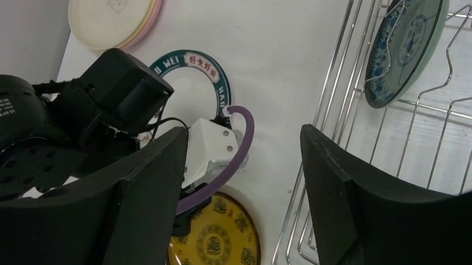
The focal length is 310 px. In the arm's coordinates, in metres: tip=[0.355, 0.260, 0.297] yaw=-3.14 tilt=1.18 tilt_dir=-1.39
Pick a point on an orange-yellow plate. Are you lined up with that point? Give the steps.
Orange-yellow plate: at (219, 248)
Spot straight below the gripper: (338, 159)
Error right in the image ≈ -0.167 m
Error up in the image ≈ -0.114 m
Image right, in the arm's axes = (cos(yaw), sin(yaw)) = (cos(-3.14), sin(-3.14)) = (-1.000, -0.002)
Image up, in the arm's axes = (-sin(yaw), cos(yaw)) = (0.002, -1.000)
Move = error right * image right + error up * image up = -0.167 * (-1.000, -0.002) + (-0.114) * (0.002, -1.000) = (0.167, 0.114) m
New position = tip + move = (0.355, 0.260) + (0.167, 0.114) = (0.522, 0.374) m
Distance to move = sqrt(0.167^2 + 0.114^2) = 0.202 m
Lined up (within 0.02 m)? 0.202 >= 0.02, so no
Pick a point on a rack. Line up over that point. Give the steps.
Rack: at (437, 139)
Spot straight below the gripper: (338, 159)
Error right in the image ≈ 0.111 m
Error up in the image ≈ 0.018 m
Image right, in the arm's axes = (cos(yaw), sin(yaw)) = (cos(-3.14), sin(-3.14)) = (-1.000, -0.002)
Image up, in the arm's axes = (-sin(yaw), cos(yaw)) = (0.002, -1.000)
Move = error right * image right + error up * image up = 0.111 * (-1.000, -0.002) + 0.018 * (0.002, -1.000) = (-0.111, -0.018) m
New position = tip + move = (0.355, 0.260) + (-0.111, -0.018) = (0.244, 0.242) m
Distance to move = sqrt((-0.111)^2 + (-0.018)^2) = 0.112 m
Lined up to begin with (within 0.02 m)? 0.112 >= 0.02, so no
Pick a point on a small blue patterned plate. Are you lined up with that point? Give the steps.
Small blue patterned plate: at (411, 29)
Spot straight below the gripper: (338, 159)
Error right in the image ≈ 0.092 m
Error up in the image ≈ 0.112 m
Image right, in the arm's axes = (cos(yaw), sin(yaw)) = (cos(-3.14), sin(-3.14)) = (-1.000, -0.002)
Image up, in the arm's axes = (-sin(yaw), cos(yaw)) = (0.002, -1.000)
Move = error right * image right + error up * image up = 0.092 * (-1.000, -0.002) + 0.112 * (0.002, -1.000) = (-0.092, -0.112) m
New position = tip + move = (0.355, 0.260) + (-0.092, -0.112) = (0.263, 0.148) m
Distance to move = sqrt((-0.092)^2 + (-0.112)^2) = 0.145 m
Lined up (within 0.02 m)? 0.145 >= 0.02, so no
